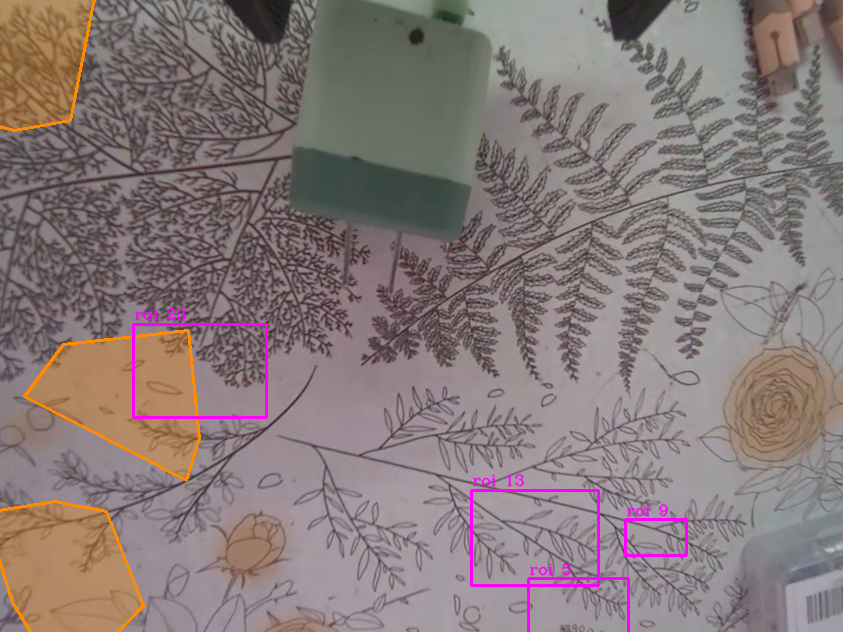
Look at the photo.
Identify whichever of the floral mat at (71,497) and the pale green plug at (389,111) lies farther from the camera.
floral mat

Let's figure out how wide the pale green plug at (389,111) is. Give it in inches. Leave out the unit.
1.6

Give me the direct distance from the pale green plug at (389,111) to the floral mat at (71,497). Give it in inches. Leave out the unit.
5.4

